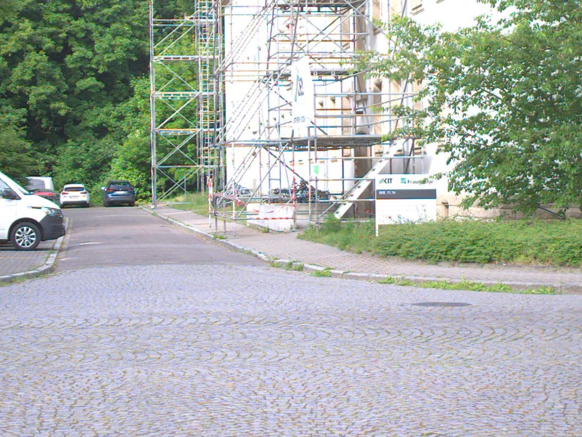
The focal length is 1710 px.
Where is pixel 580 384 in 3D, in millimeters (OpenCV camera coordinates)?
(2151, 1222, 12674)

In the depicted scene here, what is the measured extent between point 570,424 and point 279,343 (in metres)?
5.39

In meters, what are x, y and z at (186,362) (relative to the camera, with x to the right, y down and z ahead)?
(-0.88, 1.21, 14.48)

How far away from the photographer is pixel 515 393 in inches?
477

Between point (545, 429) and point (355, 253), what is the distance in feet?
75.3

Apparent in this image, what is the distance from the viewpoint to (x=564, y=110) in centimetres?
2945

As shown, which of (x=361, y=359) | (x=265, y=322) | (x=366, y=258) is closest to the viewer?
(x=361, y=359)

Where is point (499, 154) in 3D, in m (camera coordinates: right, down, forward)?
(3.74, -1.14, 30.53)

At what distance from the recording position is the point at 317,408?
11.3 metres

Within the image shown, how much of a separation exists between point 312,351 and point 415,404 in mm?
3779

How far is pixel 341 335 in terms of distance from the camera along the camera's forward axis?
16.6m

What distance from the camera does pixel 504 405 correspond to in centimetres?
1160

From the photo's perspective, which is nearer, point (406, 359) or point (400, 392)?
point (400, 392)

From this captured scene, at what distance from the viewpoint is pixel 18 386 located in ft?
41.6

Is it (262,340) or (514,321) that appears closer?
(262,340)

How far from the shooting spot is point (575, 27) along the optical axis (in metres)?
30.2

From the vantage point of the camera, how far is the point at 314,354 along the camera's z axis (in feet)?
49.0

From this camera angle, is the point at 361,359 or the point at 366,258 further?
the point at 366,258

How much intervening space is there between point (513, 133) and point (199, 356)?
20.8 metres

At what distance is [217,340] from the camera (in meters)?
16.1

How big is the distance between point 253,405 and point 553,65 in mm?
18263

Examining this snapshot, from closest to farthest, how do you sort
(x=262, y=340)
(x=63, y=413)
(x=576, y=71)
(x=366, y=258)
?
(x=63, y=413)
(x=262, y=340)
(x=576, y=71)
(x=366, y=258)

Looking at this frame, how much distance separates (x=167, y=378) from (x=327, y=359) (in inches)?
73.0
